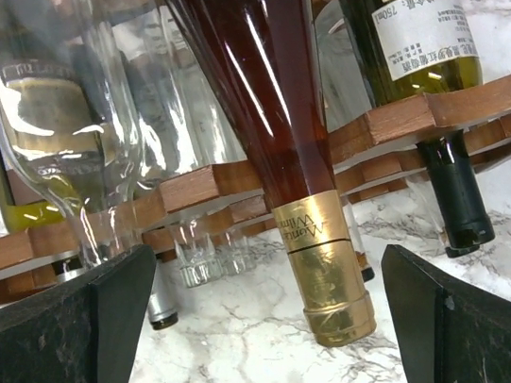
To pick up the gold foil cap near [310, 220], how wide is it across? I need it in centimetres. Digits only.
2.6
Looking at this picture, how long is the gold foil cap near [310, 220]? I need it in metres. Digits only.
0.060
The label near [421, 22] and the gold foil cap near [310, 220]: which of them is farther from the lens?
label
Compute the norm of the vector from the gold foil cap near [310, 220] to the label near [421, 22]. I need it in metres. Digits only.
0.159
